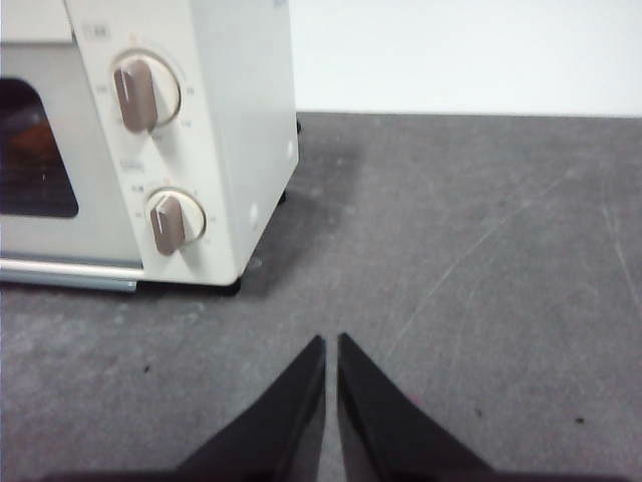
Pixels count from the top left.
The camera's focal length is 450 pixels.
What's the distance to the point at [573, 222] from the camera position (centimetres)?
41.0 cm, roughly.
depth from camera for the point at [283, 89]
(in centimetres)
It's about 38.4 cm away.
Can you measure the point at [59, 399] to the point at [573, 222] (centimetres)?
About 41.7 cm.
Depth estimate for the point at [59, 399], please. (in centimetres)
About 25.8 cm from the camera.
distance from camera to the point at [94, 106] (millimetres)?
The camera is 245 mm from the point at [94, 106].
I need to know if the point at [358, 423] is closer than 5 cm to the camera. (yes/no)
No
